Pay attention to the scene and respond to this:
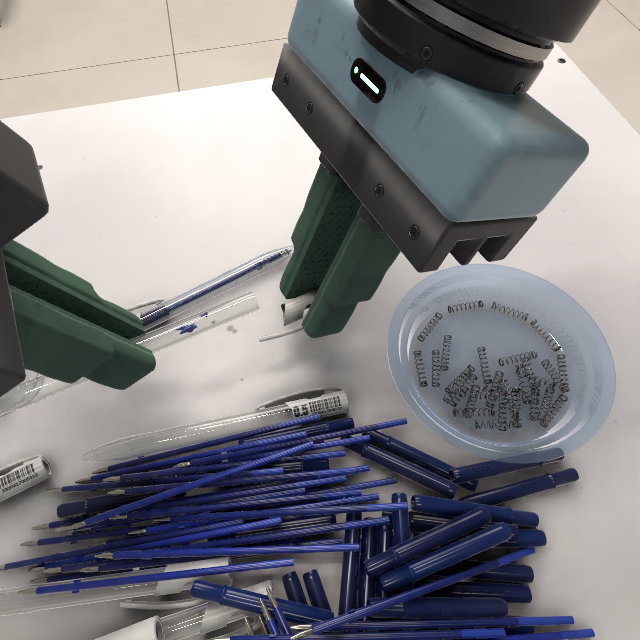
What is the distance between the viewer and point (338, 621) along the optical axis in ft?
0.557

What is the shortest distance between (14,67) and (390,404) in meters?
1.177

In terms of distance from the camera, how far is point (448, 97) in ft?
0.434

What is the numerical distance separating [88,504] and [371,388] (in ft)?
0.471

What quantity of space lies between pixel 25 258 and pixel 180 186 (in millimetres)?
178

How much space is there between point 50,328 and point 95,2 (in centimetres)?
133.3

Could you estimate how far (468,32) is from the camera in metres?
0.128

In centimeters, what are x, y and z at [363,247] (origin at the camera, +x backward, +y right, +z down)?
(-19.1, 1.7, -2.9)

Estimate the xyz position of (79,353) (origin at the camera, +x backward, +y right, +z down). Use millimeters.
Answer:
(-174, -87, 12)

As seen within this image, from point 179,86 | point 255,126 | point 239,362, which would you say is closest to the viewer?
point 239,362

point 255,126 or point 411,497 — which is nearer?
point 411,497

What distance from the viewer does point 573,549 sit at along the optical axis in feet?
0.687

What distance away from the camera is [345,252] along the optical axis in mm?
200

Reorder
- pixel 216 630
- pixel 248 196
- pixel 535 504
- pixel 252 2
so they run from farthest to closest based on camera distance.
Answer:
1. pixel 252 2
2. pixel 248 196
3. pixel 535 504
4. pixel 216 630

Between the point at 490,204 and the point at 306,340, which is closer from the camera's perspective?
the point at 490,204

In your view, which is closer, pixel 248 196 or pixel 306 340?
pixel 306 340

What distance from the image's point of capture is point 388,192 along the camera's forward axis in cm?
15.7

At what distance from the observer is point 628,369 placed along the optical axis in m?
0.254

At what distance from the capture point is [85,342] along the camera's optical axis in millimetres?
172

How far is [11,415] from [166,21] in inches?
45.00

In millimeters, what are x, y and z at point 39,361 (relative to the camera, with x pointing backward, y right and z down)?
(-168, -98, 14)

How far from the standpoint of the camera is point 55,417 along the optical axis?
0.245 m

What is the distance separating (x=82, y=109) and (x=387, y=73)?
0.324m
